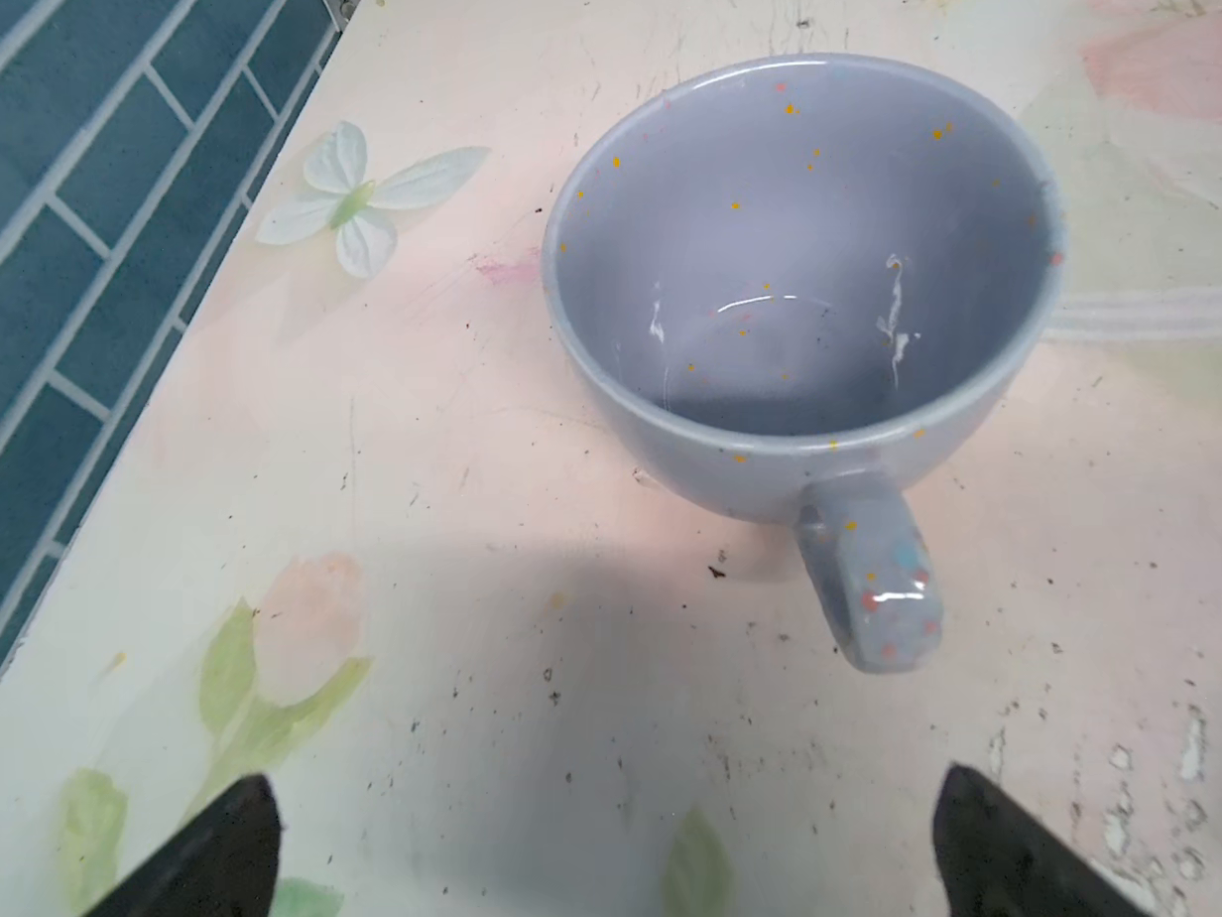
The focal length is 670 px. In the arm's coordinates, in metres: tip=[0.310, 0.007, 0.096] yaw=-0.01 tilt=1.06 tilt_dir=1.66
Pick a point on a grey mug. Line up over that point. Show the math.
Grey mug: at (797, 279)
Where the gripper would land: (660, 840)
Error right in the image ~ 0.058 m
Error up in the image ~ 0.149 m
Image right, in the arm's axes = (cos(yaw), sin(yaw)) = (cos(-0.01), sin(-0.01)) = (1.000, -0.010)
Image up, in the arm's axes = (-sin(yaw), cos(yaw)) = (0.010, 1.000)
Move = error right * image right + error up * image up = 0.058 * (1.000, -0.010) + 0.149 * (0.010, 1.000) = (0.059, 0.148) m
New position = tip + move = (0.310, 0.007) + (0.059, 0.148) = (0.369, 0.155) m
Distance to move = sqrt(0.059**2 + 0.148**2) = 0.159 m
Already lined up (within 0.02 m)? 0.159 >= 0.02, so no
